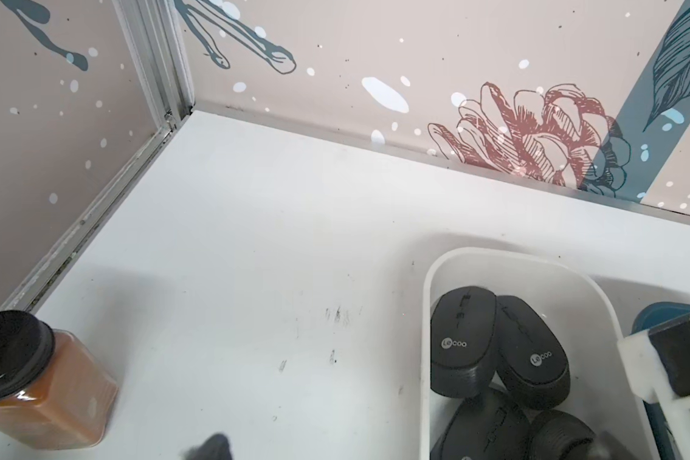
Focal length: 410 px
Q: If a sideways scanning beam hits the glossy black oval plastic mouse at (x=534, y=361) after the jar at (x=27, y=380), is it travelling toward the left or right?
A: right
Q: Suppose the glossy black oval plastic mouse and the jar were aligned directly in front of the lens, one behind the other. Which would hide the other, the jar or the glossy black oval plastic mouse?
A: the jar
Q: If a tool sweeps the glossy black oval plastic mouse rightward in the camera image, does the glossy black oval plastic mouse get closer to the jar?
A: no
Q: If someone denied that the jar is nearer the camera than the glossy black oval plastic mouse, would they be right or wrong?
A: wrong
